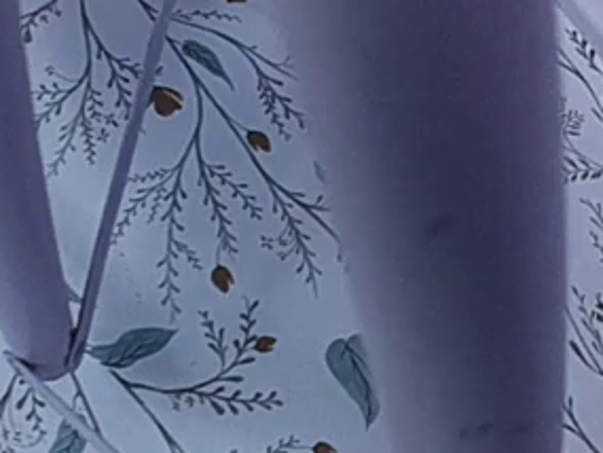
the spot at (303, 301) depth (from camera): 9.9 in
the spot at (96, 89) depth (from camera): 10.9 in
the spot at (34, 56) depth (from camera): 11.0 in
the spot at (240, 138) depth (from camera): 11.1 in
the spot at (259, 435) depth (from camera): 8.9 in
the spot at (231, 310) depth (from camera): 9.6 in
